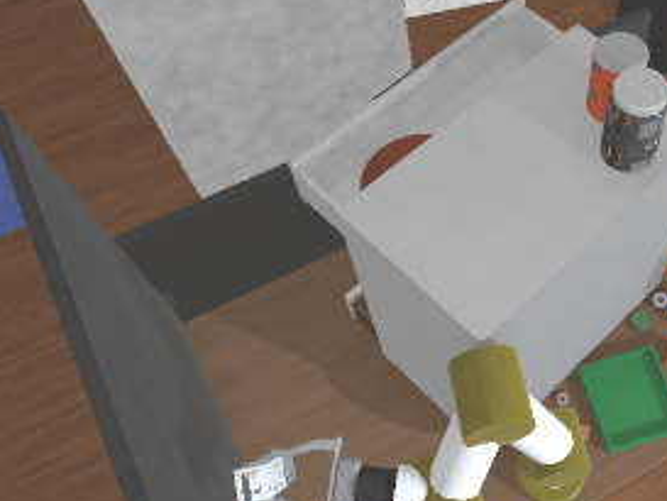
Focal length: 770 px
1. Which is nearer to the camera, would you say: the jar at [634, 118] or the tray at [631, 399]?
Options: the jar | the tray
the jar
2. Is the can at [609, 67] less than 20 inches away from where the picture was taken?
Options: No | Yes
No
3. hey which is further back, the point at [560, 370] or the point at [406, 204]
Options: the point at [560, 370] | the point at [406, 204]
the point at [560, 370]
4. Need depth of the point at [502, 477] from the camera.
Options: 51.2 inches | 89.3 inches | 29.4 inches | 155.5 inches
51.2 inches
5. The point at [648, 380] is it farther from camera than the point at [370, 270]?
Options: No | Yes
Yes
6. Report the depth value at the point at [284, 482].
Options: 41.5 inches | 21.3 inches
41.5 inches
7. Tell me the distance from the camera to the point at [335, 490].
Options: 27.3 inches | 18.6 inches | 40.1 inches
40.1 inches
